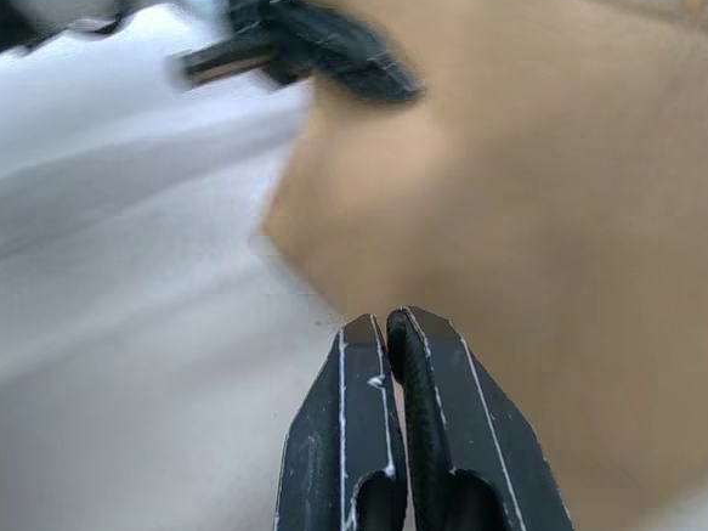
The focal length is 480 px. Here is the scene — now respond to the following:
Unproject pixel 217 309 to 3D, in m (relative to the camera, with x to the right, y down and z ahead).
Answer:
(-0.064, 0.021, 0.223)

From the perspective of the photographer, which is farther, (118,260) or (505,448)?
(118,260)

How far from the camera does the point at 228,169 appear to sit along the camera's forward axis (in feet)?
0.963

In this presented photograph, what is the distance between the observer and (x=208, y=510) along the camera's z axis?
164 millimetres

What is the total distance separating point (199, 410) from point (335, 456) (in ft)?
0.480

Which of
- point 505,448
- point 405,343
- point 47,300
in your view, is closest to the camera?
point 505,448

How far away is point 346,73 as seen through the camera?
18.1 centimetres

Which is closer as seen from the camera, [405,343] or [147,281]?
[405,343]

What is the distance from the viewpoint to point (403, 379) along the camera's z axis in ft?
0.281

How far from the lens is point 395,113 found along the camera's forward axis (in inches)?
6.73

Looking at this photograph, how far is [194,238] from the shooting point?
255mm

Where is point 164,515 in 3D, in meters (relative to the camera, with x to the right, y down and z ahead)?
(-0.066, 0.087, 0.163)

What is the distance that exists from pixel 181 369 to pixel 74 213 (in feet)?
0.449

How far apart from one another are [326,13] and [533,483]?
183mm

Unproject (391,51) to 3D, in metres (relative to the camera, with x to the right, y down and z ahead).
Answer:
(0.013, -0.076, 0.172)

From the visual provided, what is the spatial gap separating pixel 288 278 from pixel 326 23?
112 millimetres

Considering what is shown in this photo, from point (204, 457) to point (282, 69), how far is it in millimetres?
168

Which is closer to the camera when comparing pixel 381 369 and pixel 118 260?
pixel 381 369

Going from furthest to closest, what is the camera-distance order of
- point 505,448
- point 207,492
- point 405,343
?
point 207,492 → point 405,343 → point 505,448

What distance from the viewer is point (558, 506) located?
58mm

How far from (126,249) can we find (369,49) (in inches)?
6.49

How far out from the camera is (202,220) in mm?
265

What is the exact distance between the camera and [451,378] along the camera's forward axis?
71mm
